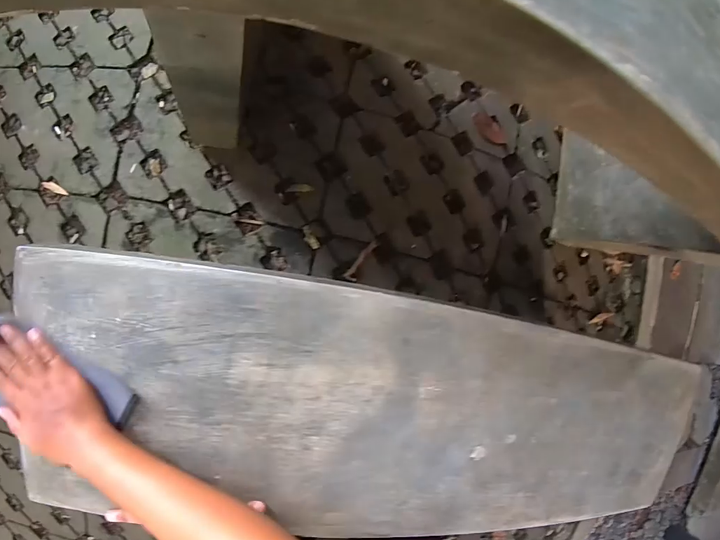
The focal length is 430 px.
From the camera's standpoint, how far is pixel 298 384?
0.428m

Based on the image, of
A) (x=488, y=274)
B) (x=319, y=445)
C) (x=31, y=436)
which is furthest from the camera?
(x=488, y=274)

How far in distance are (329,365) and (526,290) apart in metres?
0.783

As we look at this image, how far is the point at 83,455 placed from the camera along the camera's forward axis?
302 mm

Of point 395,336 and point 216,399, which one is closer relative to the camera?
point 216,399

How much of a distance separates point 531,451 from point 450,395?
17.5cm

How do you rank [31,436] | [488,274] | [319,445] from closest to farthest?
1. [31,436]
2. [319,445]
3. [488,274]

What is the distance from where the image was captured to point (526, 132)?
3.382 ft

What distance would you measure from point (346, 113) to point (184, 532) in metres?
0.868

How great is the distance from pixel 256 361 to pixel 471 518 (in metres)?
0.375

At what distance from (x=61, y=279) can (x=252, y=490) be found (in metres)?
0.310

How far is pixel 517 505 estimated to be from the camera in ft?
1.749

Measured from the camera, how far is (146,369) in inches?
15.04

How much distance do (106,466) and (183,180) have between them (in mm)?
668

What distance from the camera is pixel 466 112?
995 millimetres

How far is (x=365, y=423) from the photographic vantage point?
45.5 centimetres

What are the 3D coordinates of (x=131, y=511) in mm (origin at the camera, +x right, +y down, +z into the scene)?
(-187, 198, 280)

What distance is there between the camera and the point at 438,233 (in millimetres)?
978

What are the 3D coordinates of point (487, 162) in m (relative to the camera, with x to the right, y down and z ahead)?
(0.317, -0.271, 1.009)

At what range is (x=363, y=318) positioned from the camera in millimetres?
437

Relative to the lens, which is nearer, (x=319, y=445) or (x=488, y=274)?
(x=319, y=445)

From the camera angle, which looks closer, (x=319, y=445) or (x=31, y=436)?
(x=31, y=436)

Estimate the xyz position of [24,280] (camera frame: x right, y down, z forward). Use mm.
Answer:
(-331, -4, 335)
